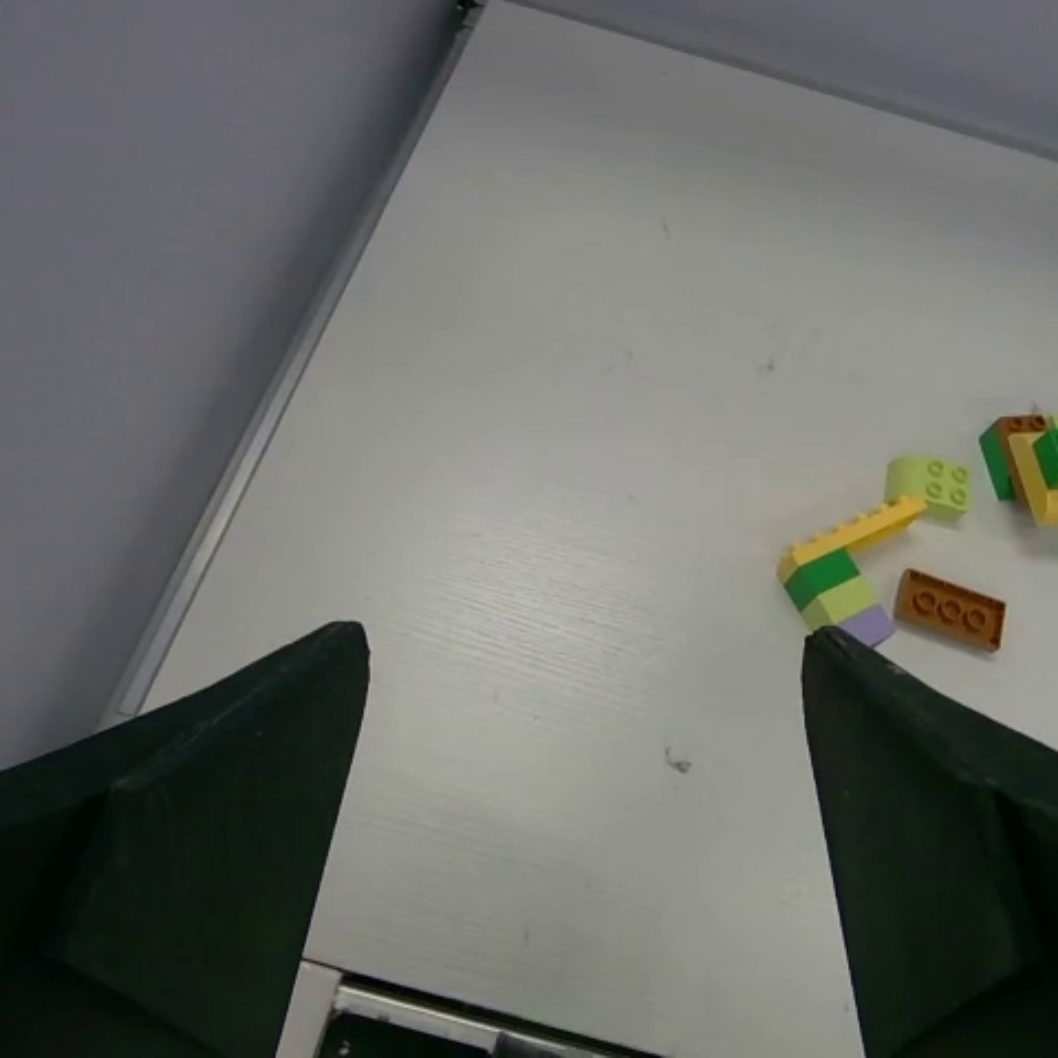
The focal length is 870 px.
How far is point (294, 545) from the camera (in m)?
0.492
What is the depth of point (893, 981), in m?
0.100
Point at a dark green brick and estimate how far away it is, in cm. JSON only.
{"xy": [823, 574], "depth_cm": 48.8}
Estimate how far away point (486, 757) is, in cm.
45.8
